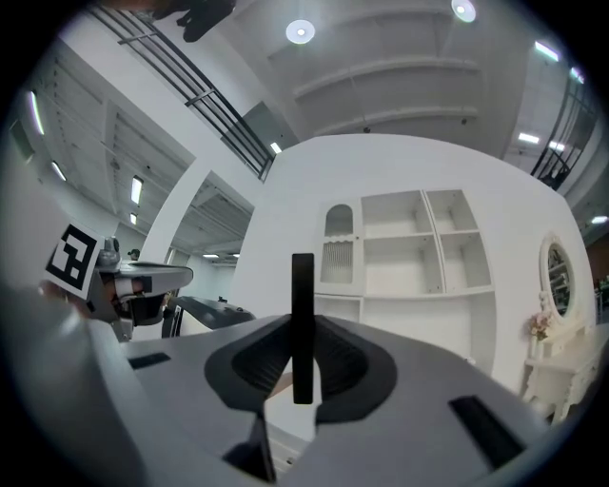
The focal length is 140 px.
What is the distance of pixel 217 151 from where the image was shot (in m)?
1.40

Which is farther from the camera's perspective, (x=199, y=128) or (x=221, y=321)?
(x=199, y=128)

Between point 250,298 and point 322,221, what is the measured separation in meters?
1.01

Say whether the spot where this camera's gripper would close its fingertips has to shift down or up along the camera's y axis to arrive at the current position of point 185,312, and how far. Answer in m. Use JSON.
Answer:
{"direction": "down", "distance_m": 0.359}

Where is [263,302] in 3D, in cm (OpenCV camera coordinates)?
(-38.6, 54.6, 121.2)

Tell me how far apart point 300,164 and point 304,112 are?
324.5 centimetres

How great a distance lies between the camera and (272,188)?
1.96m

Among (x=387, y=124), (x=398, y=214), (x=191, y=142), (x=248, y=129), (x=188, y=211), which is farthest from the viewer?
(x=387, y=124)

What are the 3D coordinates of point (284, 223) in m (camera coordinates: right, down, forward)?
(-0.235, -0.210, 1.521)

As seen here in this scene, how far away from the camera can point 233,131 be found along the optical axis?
1.86 metres

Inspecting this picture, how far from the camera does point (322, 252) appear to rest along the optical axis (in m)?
0.86

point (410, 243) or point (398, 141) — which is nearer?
point (410, 243)

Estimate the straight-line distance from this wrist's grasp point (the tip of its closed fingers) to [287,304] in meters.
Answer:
1.09

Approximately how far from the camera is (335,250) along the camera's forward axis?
0.82 m

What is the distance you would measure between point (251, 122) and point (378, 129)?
3731 mm

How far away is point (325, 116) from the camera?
140.02 inches

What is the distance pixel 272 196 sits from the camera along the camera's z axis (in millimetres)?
1857

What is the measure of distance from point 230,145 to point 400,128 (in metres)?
4.66

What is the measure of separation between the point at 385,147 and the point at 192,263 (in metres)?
6.86

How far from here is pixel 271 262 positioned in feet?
4.47

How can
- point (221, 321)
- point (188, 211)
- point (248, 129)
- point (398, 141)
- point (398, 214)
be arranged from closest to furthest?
point (221, 321) → point (398, 214) → point (398, 141) → point (248, 129) → point (188, 211)

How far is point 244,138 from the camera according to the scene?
2.15 metres

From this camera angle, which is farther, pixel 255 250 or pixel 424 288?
pixel 255 250

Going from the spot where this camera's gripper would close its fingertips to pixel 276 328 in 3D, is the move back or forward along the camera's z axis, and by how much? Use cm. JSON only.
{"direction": "back", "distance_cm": 2.0}

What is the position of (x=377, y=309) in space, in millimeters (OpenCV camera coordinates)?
(449, 422, 802)

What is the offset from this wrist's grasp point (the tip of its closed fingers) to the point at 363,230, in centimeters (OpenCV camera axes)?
(33.6, -12.2, 68.7)

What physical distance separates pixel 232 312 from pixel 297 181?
5.269 ft
